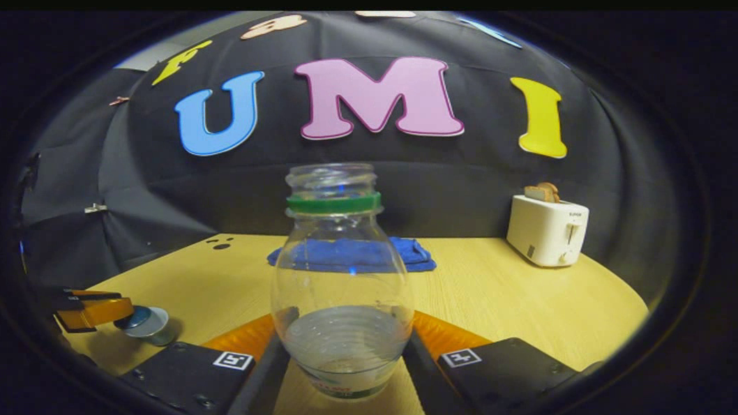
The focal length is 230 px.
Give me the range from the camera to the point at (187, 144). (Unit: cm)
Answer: About 48.9 centimeters.
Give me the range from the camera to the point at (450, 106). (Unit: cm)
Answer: About 46.3 centimeters.
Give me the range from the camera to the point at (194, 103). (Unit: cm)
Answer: About 44.7 centimeters.
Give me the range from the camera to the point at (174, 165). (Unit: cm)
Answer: About 51.3 centimeters.
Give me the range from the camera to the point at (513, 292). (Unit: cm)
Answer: About 28.3 centimeters.
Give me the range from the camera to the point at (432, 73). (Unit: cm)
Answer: About 43.5 centimeters.
